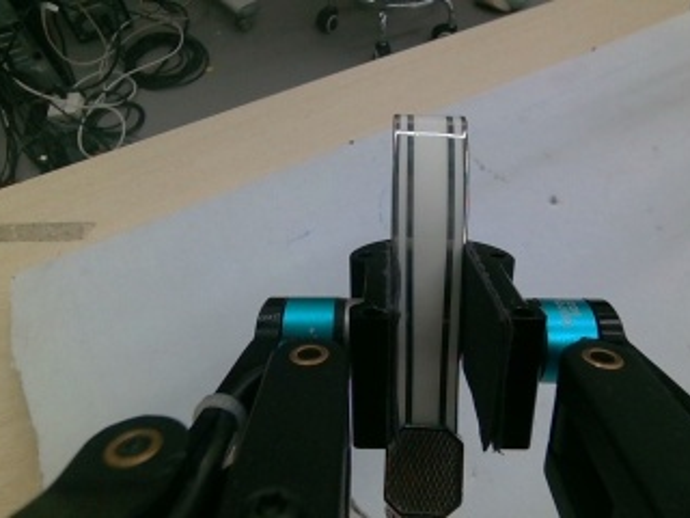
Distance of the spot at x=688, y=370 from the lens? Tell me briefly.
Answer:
The spot at x=688, y=370 appears at a camera distance of 0.205 metres.
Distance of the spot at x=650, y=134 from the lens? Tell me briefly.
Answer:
The spot at x=650, y=134 appears at a camera distance of 0.280 metres.
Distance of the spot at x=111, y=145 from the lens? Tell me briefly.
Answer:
The spot at x=111, y=145 appears at a camera distance of 1.123 metres.
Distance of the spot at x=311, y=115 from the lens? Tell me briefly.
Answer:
The spot at x=311, y=115 appears at a camera distance of 0.319 metres.
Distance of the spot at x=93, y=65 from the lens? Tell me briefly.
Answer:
The spot at x=93, y=65 appears at a camera distance of 1.267 metres.
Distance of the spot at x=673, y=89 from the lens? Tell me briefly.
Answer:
The spot at x=673, y=89 appears at a camera distance of 0.301 metres.
